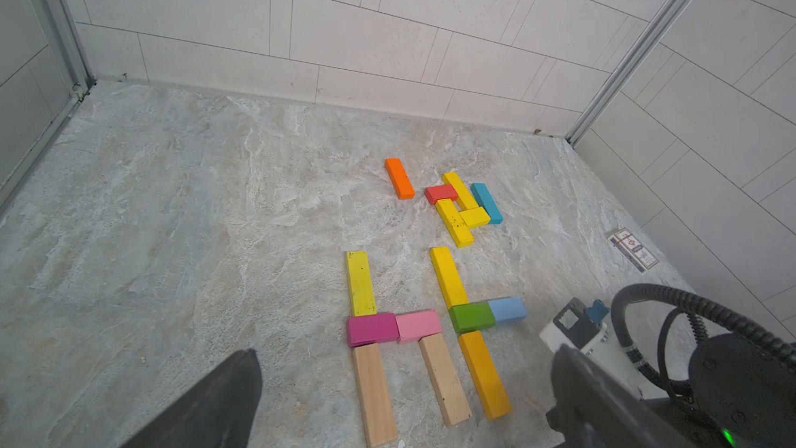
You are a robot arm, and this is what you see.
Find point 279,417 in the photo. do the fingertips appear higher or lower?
higher

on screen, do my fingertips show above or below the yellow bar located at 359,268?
below

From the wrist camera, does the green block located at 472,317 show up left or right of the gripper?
right

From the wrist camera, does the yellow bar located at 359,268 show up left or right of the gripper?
left

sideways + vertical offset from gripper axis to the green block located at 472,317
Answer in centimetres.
8.8 to the right, then 25.9 down

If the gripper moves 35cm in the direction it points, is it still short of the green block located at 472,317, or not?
no

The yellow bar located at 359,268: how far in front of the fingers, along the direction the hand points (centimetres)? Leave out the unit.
26.6

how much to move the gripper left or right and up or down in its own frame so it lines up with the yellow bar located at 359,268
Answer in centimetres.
6.4 to the left, then 20.1 down

